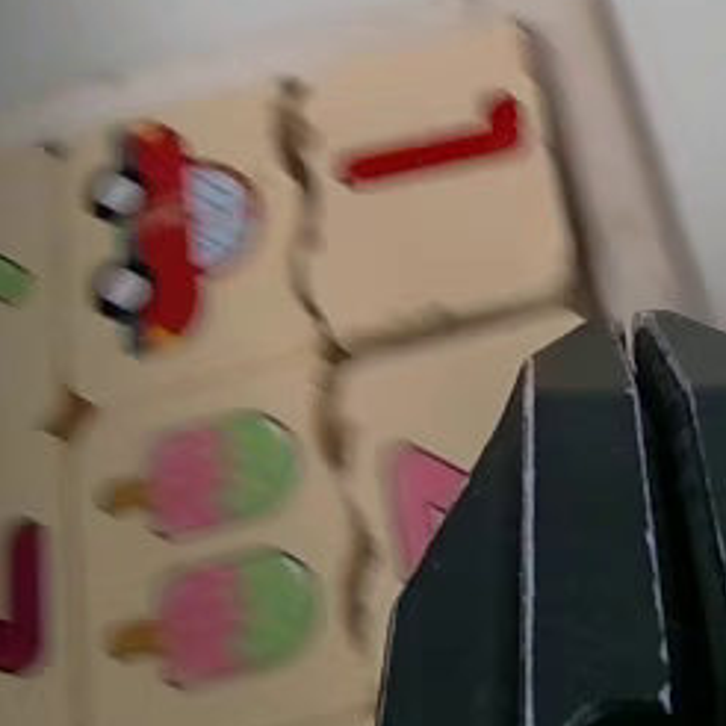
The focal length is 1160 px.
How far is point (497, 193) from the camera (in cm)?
12.6
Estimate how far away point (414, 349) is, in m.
0.119
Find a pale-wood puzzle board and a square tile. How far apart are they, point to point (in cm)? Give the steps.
Pale-wood puzzle board: pixel (22, 467), depth ≈ 11.8 cm
Square tile: pixel (178, 199), depth ≈ 13.0 cm
Offset in the image plane ≈ 3.1 cm
Depth offset = 13.0 - 11.8 = 1.2 cm
Distance = sqrt(offset in the image plane^2 + depth offset^2) = sqrt(3.1^2 + 1.2^2) = 3.3 cm
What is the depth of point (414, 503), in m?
0.112
